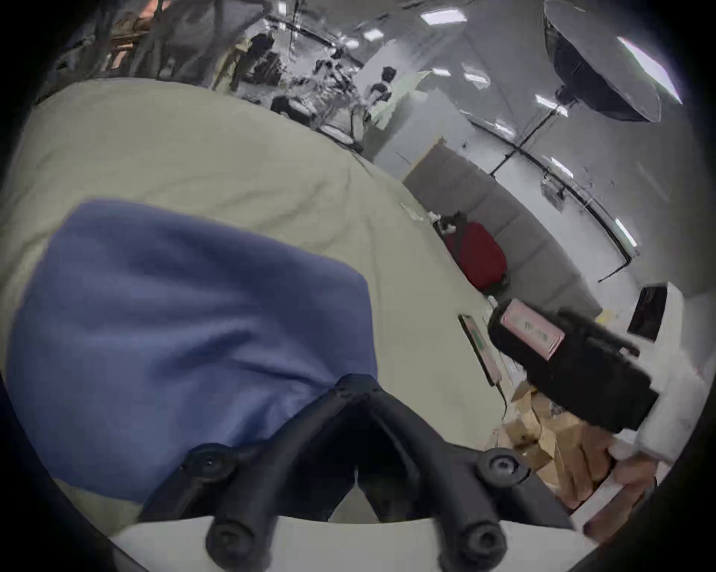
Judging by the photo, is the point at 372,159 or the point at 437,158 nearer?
the point at 437,158

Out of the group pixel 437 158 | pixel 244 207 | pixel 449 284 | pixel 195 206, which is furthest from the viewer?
pixel 437 158

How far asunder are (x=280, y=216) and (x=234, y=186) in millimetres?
76

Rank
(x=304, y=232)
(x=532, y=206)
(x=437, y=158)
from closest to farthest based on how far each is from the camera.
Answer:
(x=304, y=232) < (x=437, y=158) < (x=532, y=206)

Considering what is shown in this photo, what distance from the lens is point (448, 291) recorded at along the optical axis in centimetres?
45.3

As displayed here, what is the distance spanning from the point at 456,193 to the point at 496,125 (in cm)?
814.7

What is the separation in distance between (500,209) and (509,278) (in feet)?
0.950

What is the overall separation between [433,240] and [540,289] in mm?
445

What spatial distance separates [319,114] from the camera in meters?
2.860

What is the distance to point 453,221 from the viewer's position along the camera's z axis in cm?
72.6

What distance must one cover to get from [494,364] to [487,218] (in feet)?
2.011

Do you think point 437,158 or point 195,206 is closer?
point 195,206

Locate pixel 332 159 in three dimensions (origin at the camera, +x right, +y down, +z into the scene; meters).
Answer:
(-0.078, -0.384, 0.565)

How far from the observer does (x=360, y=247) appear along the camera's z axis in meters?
0.315

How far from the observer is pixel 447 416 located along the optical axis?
211mm

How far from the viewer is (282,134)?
46.6 cm

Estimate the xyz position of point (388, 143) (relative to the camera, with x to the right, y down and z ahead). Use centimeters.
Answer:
(43.5, -205.8, 259.5)

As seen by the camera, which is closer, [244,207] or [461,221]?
[244,207]

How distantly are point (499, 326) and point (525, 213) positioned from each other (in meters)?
0.807

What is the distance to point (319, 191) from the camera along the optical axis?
35.2 centimetres

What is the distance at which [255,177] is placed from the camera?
0.259m

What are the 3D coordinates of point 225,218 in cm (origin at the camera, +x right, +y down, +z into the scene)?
(-13.4, -6.9, 18.0)

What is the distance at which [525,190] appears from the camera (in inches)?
180.08
